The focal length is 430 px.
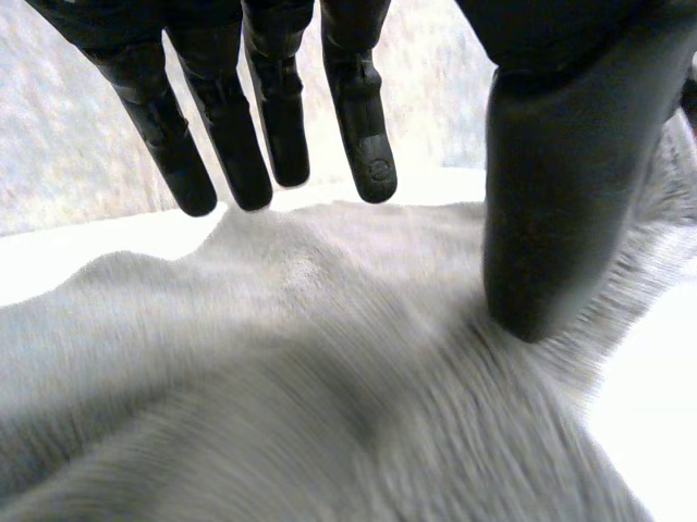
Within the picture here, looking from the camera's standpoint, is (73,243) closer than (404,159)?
Yes

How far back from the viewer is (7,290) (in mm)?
352

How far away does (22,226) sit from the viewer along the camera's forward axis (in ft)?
1.597

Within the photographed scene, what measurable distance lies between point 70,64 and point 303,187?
0.368m

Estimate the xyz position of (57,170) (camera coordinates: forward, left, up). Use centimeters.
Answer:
(49.6, 34.2, 11.1)

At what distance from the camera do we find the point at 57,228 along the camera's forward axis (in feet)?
1.665

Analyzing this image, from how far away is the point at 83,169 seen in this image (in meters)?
0.514

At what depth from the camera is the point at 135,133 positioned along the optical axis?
543mm

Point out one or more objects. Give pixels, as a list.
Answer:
- towel (327, 359)

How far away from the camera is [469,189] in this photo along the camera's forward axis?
28.48 inches

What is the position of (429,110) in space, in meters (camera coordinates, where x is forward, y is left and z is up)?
(0.920, -0.173, 0.334)

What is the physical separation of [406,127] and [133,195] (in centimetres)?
55.2

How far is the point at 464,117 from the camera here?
3.318ft

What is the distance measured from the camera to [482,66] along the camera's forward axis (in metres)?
1.013

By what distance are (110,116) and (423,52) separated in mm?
615

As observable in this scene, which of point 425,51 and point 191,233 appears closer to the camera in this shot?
point 191,233

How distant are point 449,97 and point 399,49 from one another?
0.192 metres
